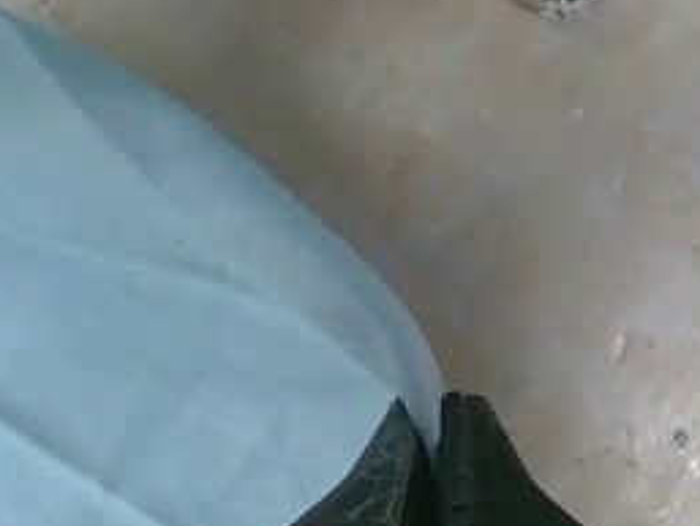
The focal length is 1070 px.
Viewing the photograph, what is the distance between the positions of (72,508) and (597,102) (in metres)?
0.108

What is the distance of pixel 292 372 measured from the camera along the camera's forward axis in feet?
0.563

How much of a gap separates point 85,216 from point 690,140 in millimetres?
94

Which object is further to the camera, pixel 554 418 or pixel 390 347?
pixel 554 418

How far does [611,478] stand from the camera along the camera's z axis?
171 millimetres

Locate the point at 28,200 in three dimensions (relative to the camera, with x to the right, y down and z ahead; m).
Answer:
(-0.048, -0.009, 0.167)

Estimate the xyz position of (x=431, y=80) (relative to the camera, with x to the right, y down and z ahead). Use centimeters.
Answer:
(1.3, -2.9, 16.8)

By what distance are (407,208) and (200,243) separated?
3.3 cm

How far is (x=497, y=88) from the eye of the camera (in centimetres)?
16.7

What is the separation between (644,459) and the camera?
0.170 meters

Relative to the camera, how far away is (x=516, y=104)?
16.7cm

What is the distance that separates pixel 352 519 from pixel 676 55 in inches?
3.89

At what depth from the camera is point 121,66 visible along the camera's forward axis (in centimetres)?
15.8

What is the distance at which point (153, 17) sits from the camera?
17.3 centimetres

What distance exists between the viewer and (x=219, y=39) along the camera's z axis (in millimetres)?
172

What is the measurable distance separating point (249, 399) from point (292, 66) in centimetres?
5.3

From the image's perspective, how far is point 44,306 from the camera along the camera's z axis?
0.576ft

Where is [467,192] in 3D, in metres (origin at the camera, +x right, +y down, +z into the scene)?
(0.019, -0.011, 0.169)

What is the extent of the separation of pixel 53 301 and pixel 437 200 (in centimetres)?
6.3
